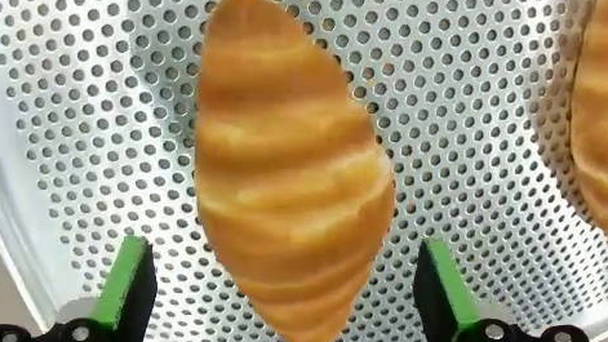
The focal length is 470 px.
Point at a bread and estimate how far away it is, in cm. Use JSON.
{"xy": [293, 172], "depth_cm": 13.8}
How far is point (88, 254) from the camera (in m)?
0.193
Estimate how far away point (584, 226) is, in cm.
20.8
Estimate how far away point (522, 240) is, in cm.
20.5
